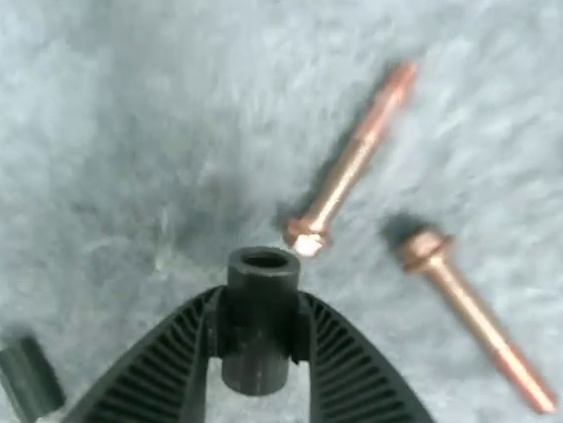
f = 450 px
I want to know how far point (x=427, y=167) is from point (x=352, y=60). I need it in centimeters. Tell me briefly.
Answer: As the crow flies, point (x=427, y=167) to point (x=352, y=60) is 4.7 centimetres.
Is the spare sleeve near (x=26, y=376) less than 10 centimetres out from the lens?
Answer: no
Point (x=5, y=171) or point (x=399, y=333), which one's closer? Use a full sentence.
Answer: Weighing point (x=399, y=333) against point (x=5, y=171) for camera distance, the nearer is point (x=399, y=333).
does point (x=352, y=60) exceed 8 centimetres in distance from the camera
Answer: yes
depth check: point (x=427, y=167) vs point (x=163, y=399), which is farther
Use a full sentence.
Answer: Of the two, point (x=427, y=167) and point (x=163, y=399), the farther is point (x=427, y=167).
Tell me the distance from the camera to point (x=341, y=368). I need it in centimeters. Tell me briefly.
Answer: The camera's distance to point (x=341, y=368) comes out to 9.5 centimetres.
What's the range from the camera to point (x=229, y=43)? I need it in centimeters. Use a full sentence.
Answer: In this image, the depth of point (x=229, y=43) is roughly 17.5 centimetres.
